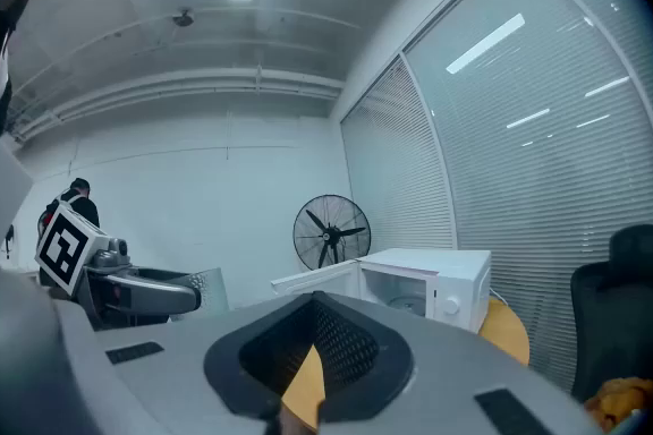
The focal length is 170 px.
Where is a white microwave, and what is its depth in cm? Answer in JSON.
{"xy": [439, 284], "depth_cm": 35.2}
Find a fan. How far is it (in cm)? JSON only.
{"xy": [330, 227], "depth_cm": 159.5}
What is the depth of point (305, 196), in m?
1.918
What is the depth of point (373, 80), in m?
1.278
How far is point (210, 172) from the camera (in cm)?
166.9
